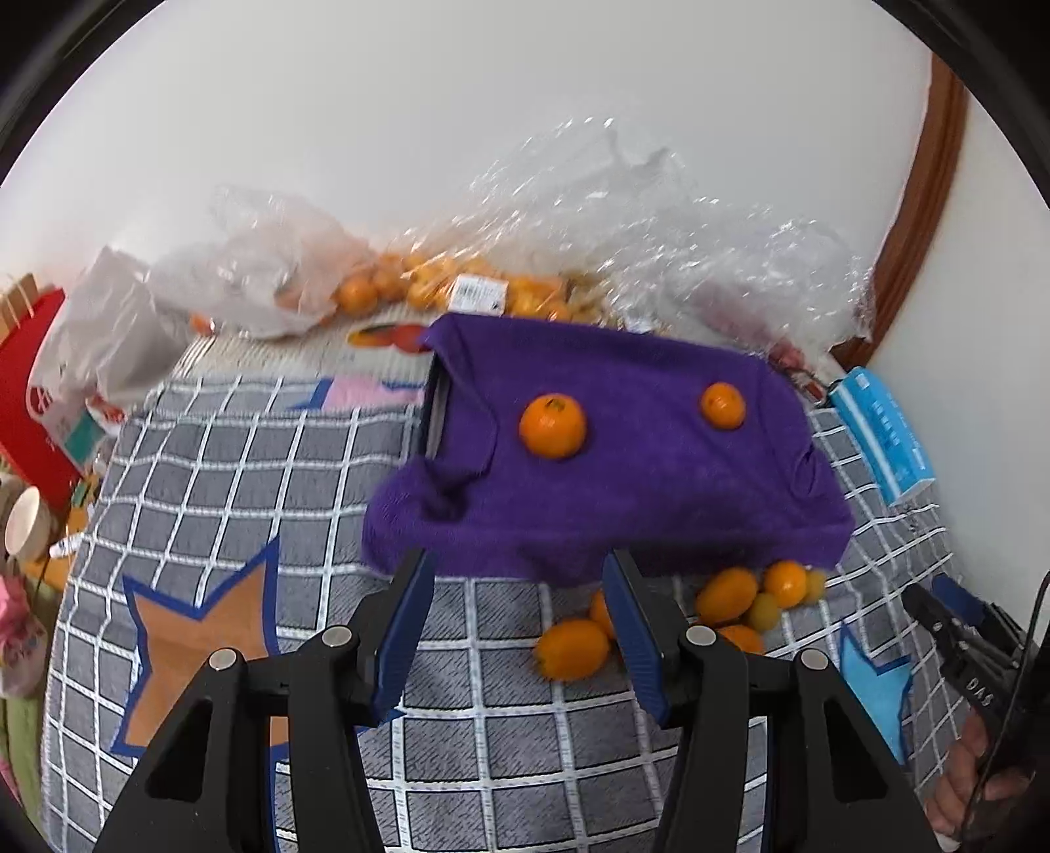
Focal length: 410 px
(1) Teleop here, how wide is the large orange at (552, 428) so I can set the jaws?
A. 0.07 meters
B. 0.04 meters
Solution: B
(2) depth from camera for the purple cloth at (694, 496)
A. 0.27 meters
B. 0.18 meters
C. 0.41 meters
D. 0.12 meters
Solution: A
(3) How far away from the viewer does the large orange at (552, 428) sit?
A. 0.40 meters
B. 0.25 meters
C. 0.63 meters
Solution: B
